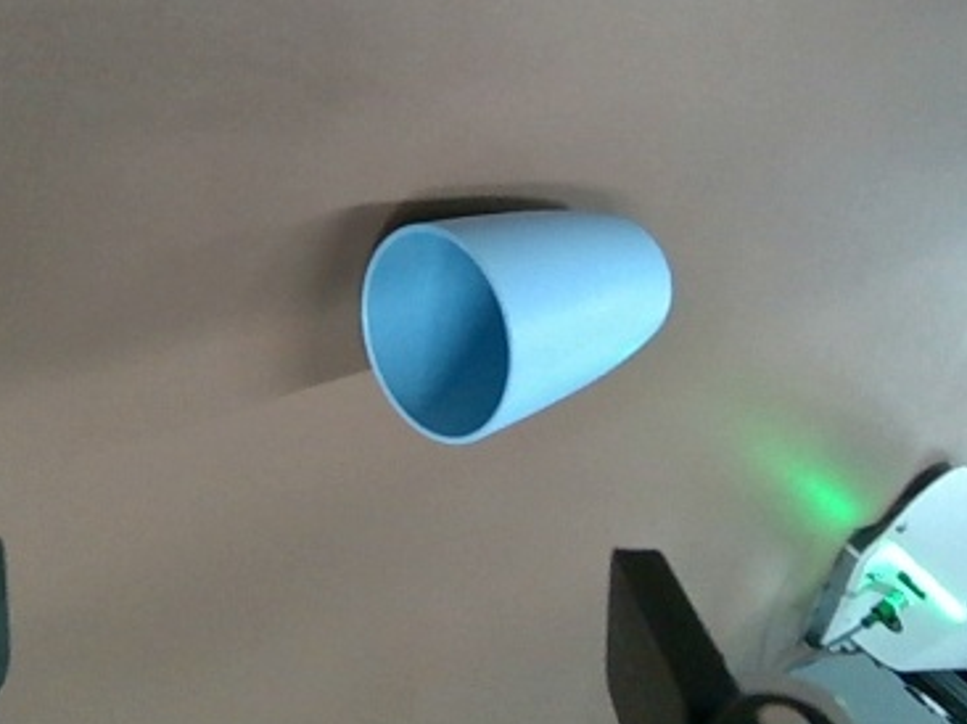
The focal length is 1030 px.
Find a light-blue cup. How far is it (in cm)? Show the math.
Location: (466, 331)
Opposite edges: (372, 368), (644, 232)
Size in pixels = sqrt((644 - 372)^2 + (368 - 232)^2) = 304 px
Real size: about 11.7 cm
Distance from the camera = focal length * real size / size in pixels = 1030 * 11.7 / 304 = 39.6 cm
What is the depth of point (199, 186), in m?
0.318
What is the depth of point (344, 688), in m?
0.526
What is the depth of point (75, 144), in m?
0.288
